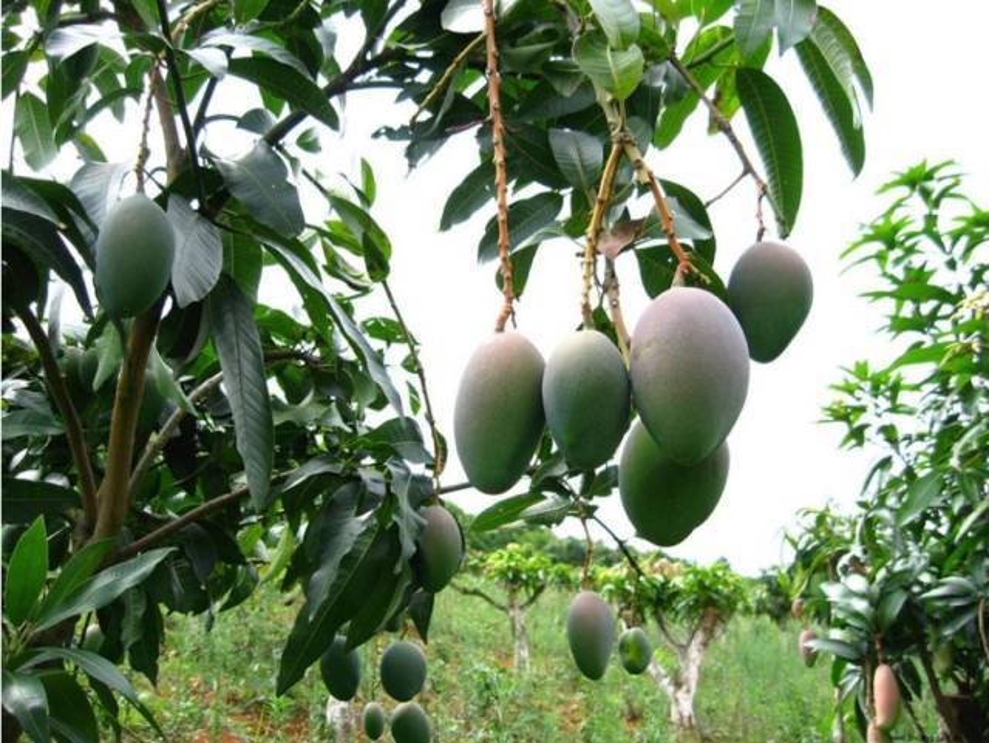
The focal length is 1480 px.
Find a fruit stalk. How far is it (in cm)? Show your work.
Pixel: (597, 227)
Edges: (584, 326), (614, 142)
Size in pixels = sqrt((614 - 584)**2 + (326 - 142)**2) = 186 px
True size ~ 12.6 cm
Depth = focal length * true size / size in pixels = 1480 * 12.6 / 186 = 100.3 cm
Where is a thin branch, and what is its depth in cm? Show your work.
Pixel: (65, 413)
Edges: (27, 308), (95, 522)
Size in pixels = sqrt((95 - 27)**2 + (522 - 308)**2) = 225 px
True size ~ 21.4 cm
Depth = focal length * true size / size in pixels = 1480 * 21.4 / 225 = 140.8 cm
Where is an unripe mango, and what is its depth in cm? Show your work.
Pixel: (688, 373)
Edges: (686, 288), (691, 464)
Size in pixels = sqrt((691 - 686)**2 + (464 - 288)**2) = 176 px
True size ~ 11.5 cm
Depth = focal length * true size / size in pixels = 1480 * 11.5 / 176 = 96.7 cm
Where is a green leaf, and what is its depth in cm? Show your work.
Pixel: (246, 385)
Edges: (224, 277), (265, 502)
Size in pixels = sqrt((265 - 224)**2 + (502 - 277)**2) = 229 px
True size ~ 21.0 cm
Depth = focal length * true size / size in pixels = 1480 * 21.0 / 229 = 135.7 cm
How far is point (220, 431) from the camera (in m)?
1.719
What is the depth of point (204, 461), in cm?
174.0
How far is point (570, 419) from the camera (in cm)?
96.8
